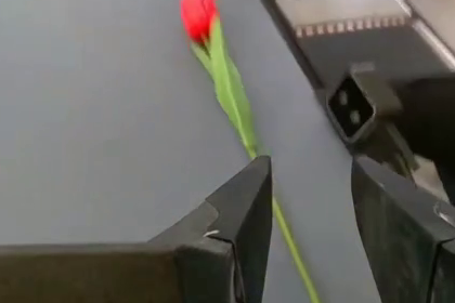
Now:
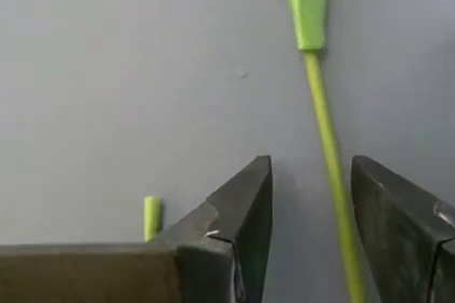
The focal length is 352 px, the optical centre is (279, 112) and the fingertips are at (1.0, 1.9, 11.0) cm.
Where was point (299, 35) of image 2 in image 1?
[243, 139]
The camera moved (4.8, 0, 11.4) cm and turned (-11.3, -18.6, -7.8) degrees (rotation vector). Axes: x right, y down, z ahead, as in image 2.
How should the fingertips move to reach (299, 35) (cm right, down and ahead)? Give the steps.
Match in image 1: (243, 139)
Lens distortion: small
With the camera's turn undone = (243, 139) rotated by (11.3, 18.6, 7.8) degrees = (360, 71)
Parallax in x = 360 - 299 = 61 px
Pixels from centre = 360 - 279 = 81 px
Depth = (focal length * move right - pixels from centre * move ahead) / parallax = (352 * 4.8 - 81 * 11.4) / 61 = (1689.6 - 923.4) / 61 = 766.2 / 61 = 12.6 cm
Right of the camera = (x - centre x) * depth / focal length = (299 - 279) * 12.6 / 352 = 0.7 cm
Down from the camera = (y - centre y) * depth / focal length = (35 - 112) * 12.6 / 352 = -2.8 cm
Offset = (right, down, depth) - fingertips = (0.7, -2.8, 12.6) - (1.0, 1.9, 11.0) = (-0.3, -4.7, 1.6) cm
If I closed now, would that point be between the fingertips? no
